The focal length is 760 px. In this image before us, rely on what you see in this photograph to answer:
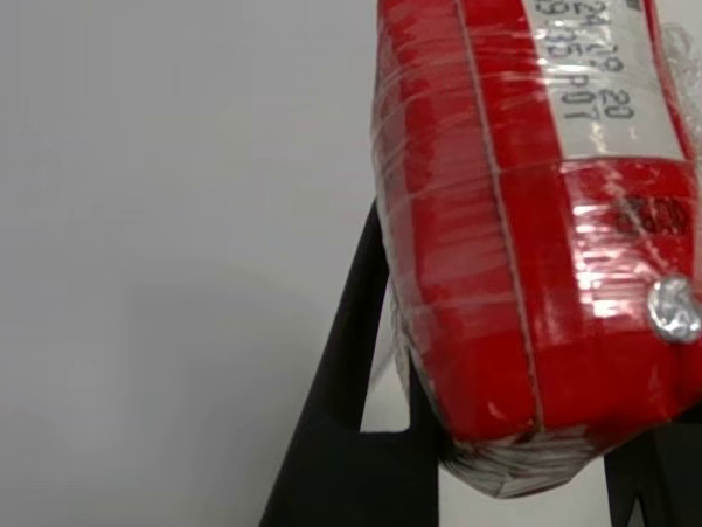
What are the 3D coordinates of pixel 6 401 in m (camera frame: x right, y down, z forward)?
(-0.079, 0.032, 0.190)

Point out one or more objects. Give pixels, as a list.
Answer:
- milk (541, 195)

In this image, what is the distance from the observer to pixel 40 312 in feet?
0.624

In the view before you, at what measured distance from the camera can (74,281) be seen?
0.636 feet

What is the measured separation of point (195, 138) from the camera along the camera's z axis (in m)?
0.210

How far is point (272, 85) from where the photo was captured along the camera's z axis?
0.224m

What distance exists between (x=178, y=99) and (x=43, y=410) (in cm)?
8.4

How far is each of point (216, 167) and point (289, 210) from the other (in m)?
0.028

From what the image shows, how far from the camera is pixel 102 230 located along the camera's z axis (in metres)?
0.196

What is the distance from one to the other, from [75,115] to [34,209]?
24 millimetres

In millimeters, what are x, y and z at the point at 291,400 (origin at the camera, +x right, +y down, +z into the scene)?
(-18, 44, 251)

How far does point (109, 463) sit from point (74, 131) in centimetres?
8.6

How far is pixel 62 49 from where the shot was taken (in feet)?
0.603

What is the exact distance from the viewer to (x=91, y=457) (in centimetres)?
20.5

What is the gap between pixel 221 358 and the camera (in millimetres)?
228
